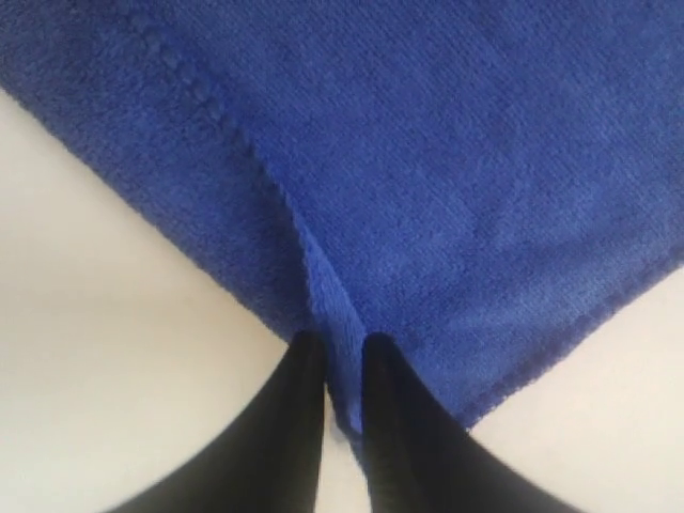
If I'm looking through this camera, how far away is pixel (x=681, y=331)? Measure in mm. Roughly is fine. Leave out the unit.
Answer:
139
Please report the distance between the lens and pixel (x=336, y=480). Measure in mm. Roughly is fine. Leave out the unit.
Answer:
158
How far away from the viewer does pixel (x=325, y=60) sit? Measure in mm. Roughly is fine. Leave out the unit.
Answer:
118
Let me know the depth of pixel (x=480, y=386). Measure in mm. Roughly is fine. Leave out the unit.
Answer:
145
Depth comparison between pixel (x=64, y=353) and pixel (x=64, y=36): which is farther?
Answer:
pixel (x=64, y=353)
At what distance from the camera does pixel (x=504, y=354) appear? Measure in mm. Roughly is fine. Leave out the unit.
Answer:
142
